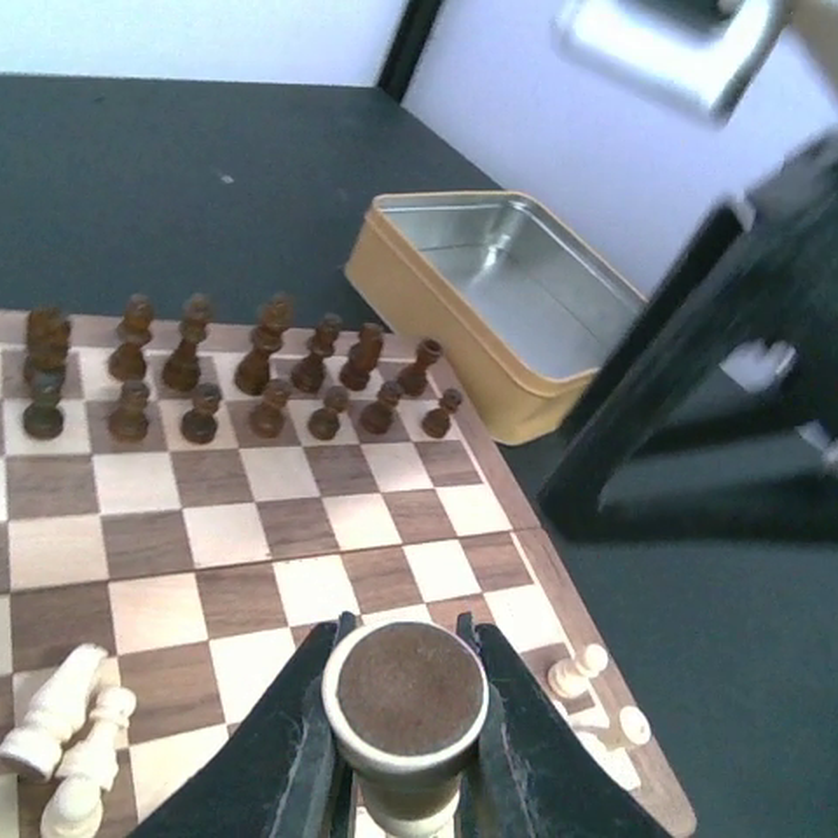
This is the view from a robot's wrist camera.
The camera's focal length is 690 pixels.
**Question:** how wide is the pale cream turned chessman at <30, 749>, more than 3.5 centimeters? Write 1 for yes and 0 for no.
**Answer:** 0

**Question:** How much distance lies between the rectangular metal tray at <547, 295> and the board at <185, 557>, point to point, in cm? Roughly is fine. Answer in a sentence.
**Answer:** From the rectangular metal tray at <547, 295> to the board at <185, 557> it is 40 centimeters.

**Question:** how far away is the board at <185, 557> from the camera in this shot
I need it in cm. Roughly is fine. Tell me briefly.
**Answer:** The board at <185, 557> is at a depth of 26 centimeters.

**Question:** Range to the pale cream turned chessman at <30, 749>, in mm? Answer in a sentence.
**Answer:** The distance between the lens and the pale cream turned chessman at <30, 749> is 187 millimeters.

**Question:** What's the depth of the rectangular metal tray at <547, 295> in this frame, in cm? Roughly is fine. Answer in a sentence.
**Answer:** The rectangular metal tray at <547, 295> has a depth from the camera of 57 centimeters.

